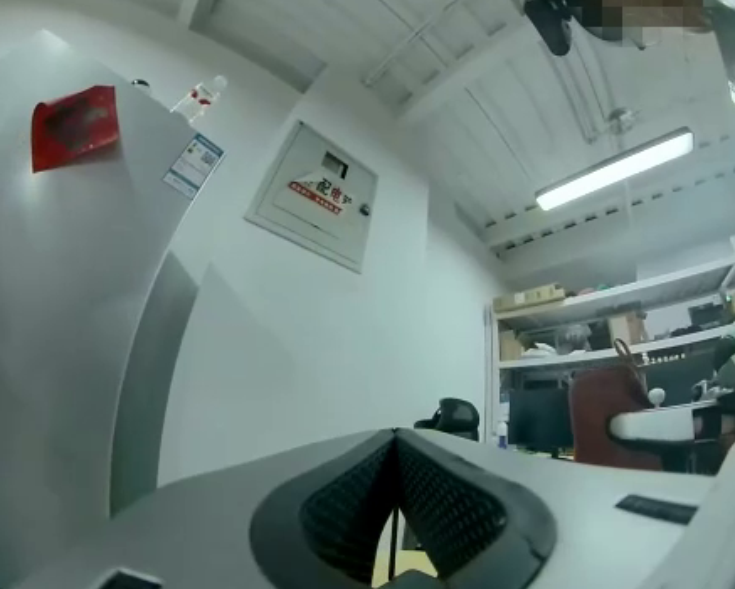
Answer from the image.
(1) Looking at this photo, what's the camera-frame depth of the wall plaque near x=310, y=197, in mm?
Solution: 959 mm
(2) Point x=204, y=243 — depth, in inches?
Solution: 27.6 in
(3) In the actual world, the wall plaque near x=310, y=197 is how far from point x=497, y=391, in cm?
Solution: 191.4 cm
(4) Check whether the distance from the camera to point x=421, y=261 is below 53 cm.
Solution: no
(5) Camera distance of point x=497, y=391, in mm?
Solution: 1801 mm
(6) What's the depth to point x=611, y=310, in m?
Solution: 1.576 m
